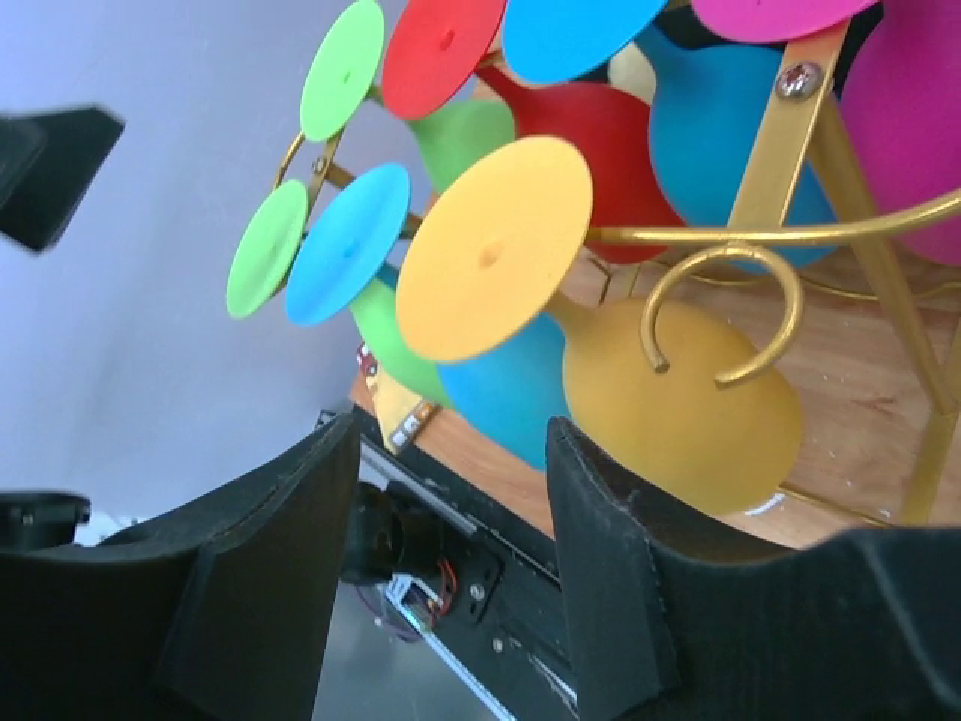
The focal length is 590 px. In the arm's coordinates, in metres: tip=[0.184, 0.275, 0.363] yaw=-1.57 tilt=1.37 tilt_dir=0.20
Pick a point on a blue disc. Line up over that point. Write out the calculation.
Blue disc: at (349, 244)
Where the gripper would land: (830, 544)
Offset right in the picture ~ -0.070 m
Offset up in the picture ~ 0.095 m
Picture right, in the arm's axes = (cos(yaw), sin(yaw)) = (cos(-1.57), sin(-1.57)) = (0.001, -1.000)
Picture up, in the arm's axes = (-sin(yaw), cos(yaw)) = (1.000, 0.001)
Move = offset right * picture right + offset up * picture up = -0.070 * (0.001, -1.000) + 0.095 * (1.000, 0.001) = (0.095, 0.070) m
New position = tip + move = (0.184, 0.275) + (0.095, 0.070) = (0.279, 0.345) m
Length of the move = sqrt(0.095**2 + 0.070**2) = 0.118 m
Lined up before moving (within 0.02 m)? 0.118 >= 0.02, so no
